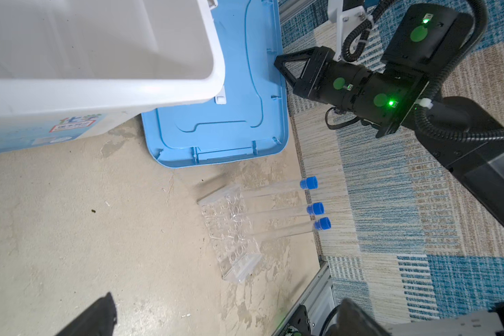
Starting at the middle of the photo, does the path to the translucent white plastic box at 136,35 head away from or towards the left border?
towards
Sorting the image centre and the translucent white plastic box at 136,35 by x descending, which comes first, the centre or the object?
the centre
